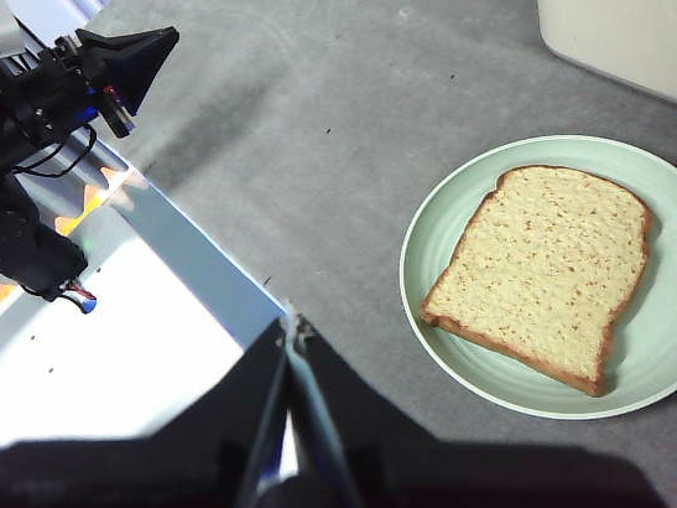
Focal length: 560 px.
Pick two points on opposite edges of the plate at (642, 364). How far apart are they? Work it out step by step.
Real span ≈ 19.2 cm
Opposite edges: (538, 138), (538, 415)
Span in the image = 415 - 138 = 277 px
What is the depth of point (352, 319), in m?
0.43
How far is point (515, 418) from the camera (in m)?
0.35
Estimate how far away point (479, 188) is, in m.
0.42
